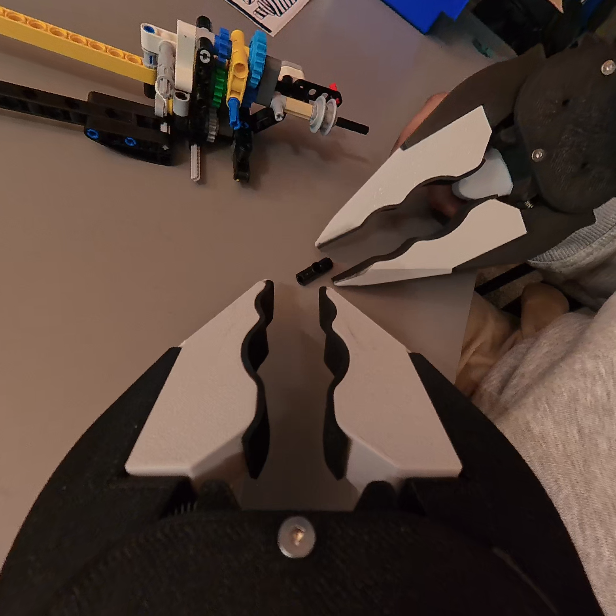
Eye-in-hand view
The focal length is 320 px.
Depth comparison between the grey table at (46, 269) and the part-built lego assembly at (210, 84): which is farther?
the part-built lego assembly
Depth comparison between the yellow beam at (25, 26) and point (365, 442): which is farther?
the yellow beam at (25, 26)
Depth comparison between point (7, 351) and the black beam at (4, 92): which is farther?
the black beam at (4, 92)
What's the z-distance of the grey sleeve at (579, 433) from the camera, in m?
0.140 m
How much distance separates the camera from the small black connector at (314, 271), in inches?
7.2 in
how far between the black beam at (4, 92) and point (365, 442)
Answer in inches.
8.1 in
